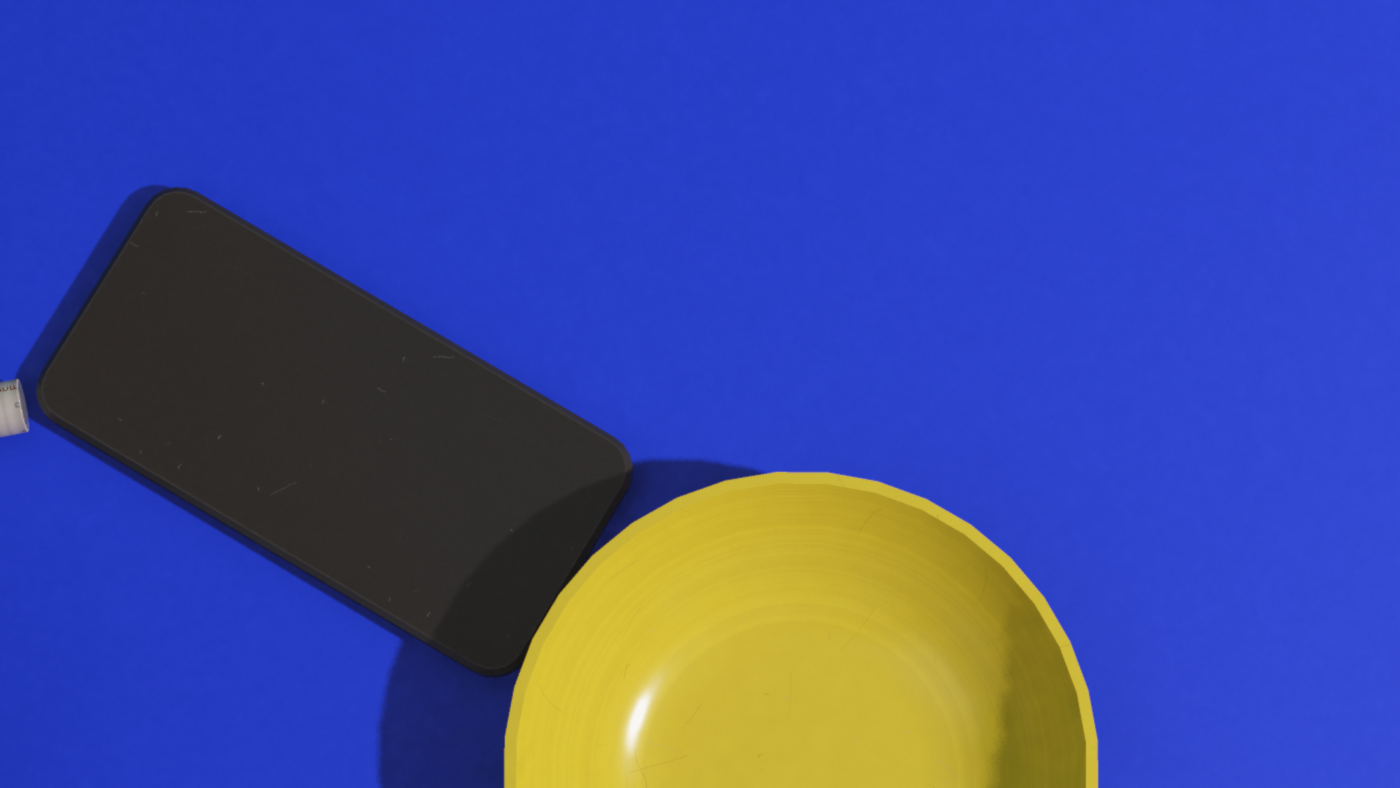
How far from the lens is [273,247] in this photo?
1.36 m

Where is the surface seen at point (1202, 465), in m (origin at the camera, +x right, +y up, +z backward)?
(0.133, -0.019, -1.360)

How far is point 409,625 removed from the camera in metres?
1.34

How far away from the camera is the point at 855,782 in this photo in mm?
1342

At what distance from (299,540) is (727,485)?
116 mm

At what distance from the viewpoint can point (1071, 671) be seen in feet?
4.32

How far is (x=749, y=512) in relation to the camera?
133.1 centimetres

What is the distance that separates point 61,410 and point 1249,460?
314mm

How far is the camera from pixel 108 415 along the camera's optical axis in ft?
4.44

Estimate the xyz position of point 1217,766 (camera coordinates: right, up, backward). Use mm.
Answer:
(136, -98, -1347)

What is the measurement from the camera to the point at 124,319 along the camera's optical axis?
4.458ft

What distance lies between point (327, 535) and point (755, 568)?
11.3 cm

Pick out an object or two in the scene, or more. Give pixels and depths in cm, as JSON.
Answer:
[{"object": "phone", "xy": [335, 431], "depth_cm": 135.4}]

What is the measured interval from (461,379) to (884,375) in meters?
0.11

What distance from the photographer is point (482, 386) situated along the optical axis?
1356 mm
